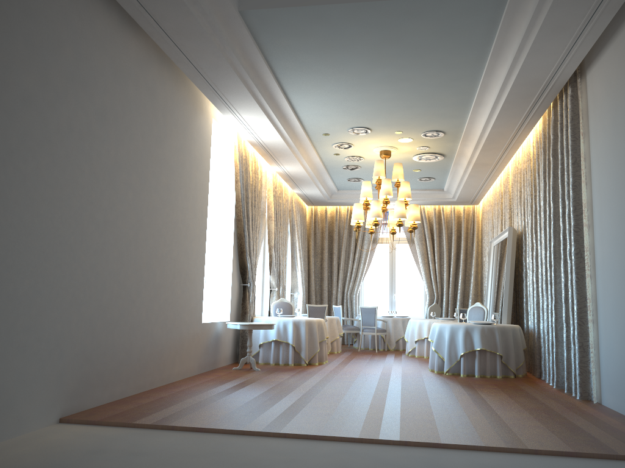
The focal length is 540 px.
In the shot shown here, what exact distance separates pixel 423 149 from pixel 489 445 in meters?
7.64

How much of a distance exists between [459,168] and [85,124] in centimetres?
893

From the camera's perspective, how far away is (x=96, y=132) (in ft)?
18.0

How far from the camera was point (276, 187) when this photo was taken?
12.6 metres

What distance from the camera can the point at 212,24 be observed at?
5949mm

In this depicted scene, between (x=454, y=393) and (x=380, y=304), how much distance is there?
15491 mm

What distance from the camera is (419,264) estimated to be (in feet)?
51.5

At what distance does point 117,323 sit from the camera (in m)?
5.88

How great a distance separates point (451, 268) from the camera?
15.3 metres

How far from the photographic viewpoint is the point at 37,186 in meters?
4.59

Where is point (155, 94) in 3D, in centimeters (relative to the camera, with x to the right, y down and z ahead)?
(-196, -174, 676)

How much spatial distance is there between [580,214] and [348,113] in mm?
3992

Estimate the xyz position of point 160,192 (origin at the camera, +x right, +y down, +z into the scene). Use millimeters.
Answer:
(-1942, -533, 6903)

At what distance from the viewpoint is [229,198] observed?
1000 centimetres

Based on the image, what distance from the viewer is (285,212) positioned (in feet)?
44.2

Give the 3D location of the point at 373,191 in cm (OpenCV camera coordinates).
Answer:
(170, -118, 1501)

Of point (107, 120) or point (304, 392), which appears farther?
point (304, 392)

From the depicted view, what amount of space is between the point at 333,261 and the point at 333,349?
3.86 m

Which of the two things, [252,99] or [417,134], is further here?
[417,134]

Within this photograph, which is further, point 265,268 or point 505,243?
point 265,268

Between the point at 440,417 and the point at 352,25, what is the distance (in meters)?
4.43

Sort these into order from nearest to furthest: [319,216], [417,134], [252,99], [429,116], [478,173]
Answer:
[252,99], [429,116], [417,134], [478,173], [319,216]

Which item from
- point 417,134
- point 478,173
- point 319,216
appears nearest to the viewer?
point 417,134
